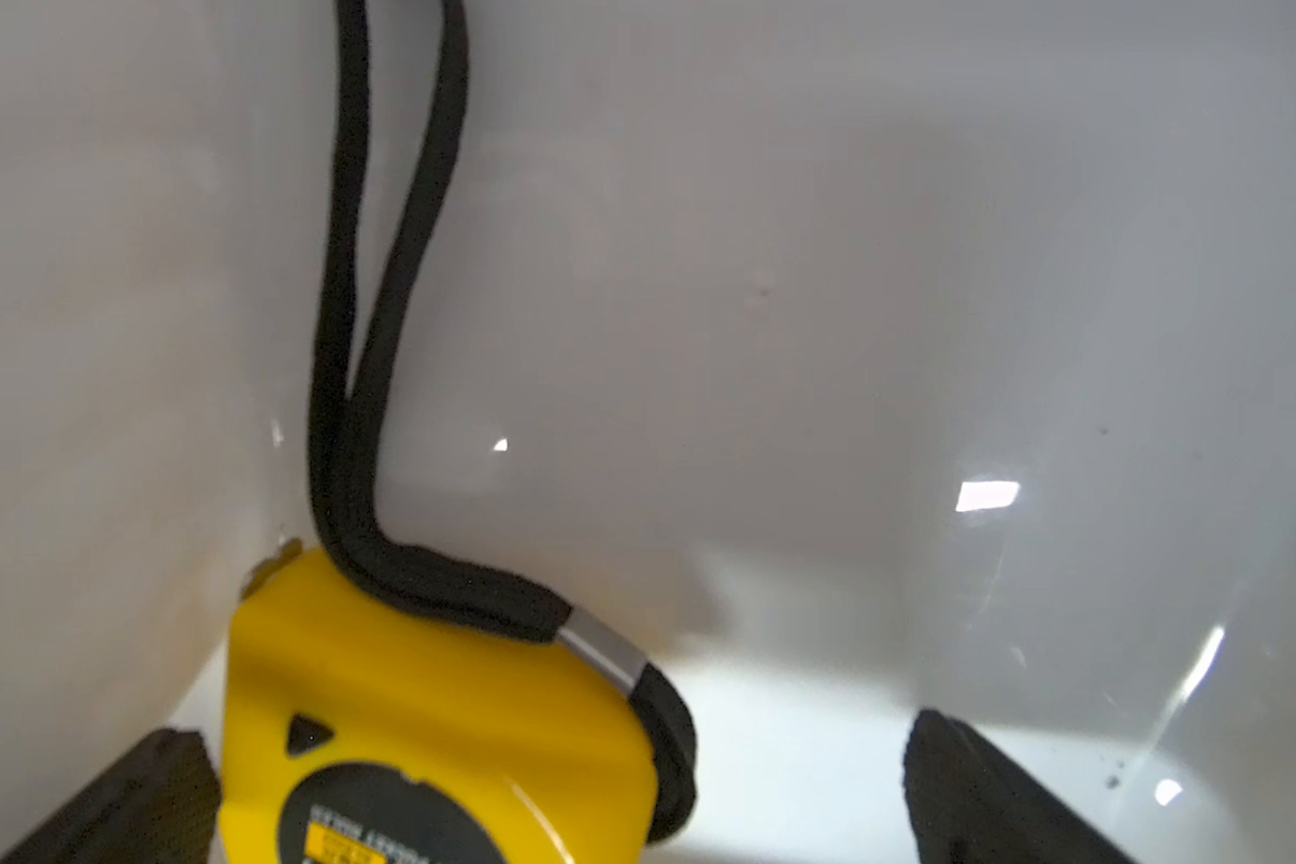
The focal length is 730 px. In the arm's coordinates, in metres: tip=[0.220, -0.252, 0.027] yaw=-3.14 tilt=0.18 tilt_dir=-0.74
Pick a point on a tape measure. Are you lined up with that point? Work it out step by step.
Tape measure: at (433, 795)
Going straight down, the gripper lands at: (561, 762)
Offset right in the image ≈ -0.014 m
Offset up in the image ≈ 0.002 m
Image right, in the arm's axes = (cos(yaw), sin(yaw)) = (cos(-3.14), sin(-3.14)) = (-1.000, -0.002)
Image up, in the arm's axes = (-sin(yaw), cos(yaw)) = (0.002, -1.000)
Move = offset right * image right + offset up * image up = -0.014 * (-1.000, -0.002) + 0.002 * (0.002, -1.000) = (0.014, -0.002) m
New position = tip + move = (0.220, -0.252) + (0.014, -0.002) = (0.234, -0.254) m
Distance to move = sqrt(0.014^2 + (-0.002)^2) = 0.014 m
Lined up (within 0.02 m)? 0.014 < 0.02, so yes
